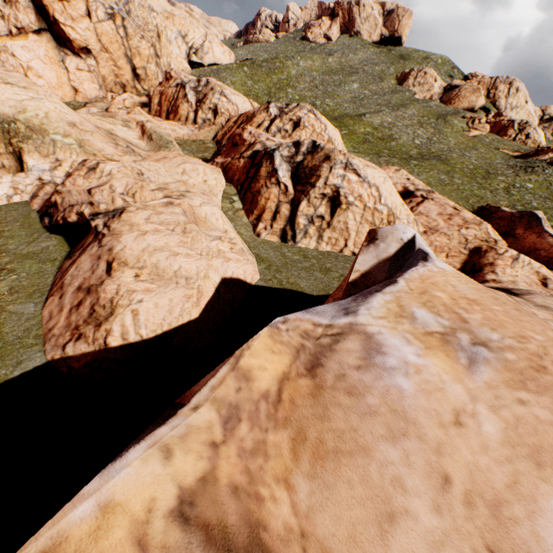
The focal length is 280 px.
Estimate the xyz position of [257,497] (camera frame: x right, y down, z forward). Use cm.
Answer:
(-17, 202, 253)

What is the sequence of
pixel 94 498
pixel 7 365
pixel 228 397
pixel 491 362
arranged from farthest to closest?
pixel 7 365 → pixel 491 362 → pixel 228 397 → pixel 94 498

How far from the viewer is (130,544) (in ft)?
5.45

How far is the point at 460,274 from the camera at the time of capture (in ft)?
22.8

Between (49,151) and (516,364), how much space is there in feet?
84.4

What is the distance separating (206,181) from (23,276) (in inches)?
486

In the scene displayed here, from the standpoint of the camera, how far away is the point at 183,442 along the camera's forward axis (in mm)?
2369

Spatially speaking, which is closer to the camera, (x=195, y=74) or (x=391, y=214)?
(x=391, y=214)

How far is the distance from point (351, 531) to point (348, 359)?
1.91m

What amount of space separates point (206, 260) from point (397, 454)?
11.9m

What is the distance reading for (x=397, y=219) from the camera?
20.3m

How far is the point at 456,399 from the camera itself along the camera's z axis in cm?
371

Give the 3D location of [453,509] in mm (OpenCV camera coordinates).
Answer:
(1871, 2466, 2928)

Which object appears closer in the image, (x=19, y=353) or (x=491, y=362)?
(x=491, y=362)

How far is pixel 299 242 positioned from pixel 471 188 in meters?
28.9

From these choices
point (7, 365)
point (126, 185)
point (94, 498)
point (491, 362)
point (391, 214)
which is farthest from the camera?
point (391, 214)

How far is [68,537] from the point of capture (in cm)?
149

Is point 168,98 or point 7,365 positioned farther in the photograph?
point 168,98

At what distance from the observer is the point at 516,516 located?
296 cm

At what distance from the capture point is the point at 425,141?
52.0 metres

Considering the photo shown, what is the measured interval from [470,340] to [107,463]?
9230mm

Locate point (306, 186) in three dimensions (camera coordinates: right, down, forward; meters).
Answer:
(2.09, -6.33, 19.38)

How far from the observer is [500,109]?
3059 inches
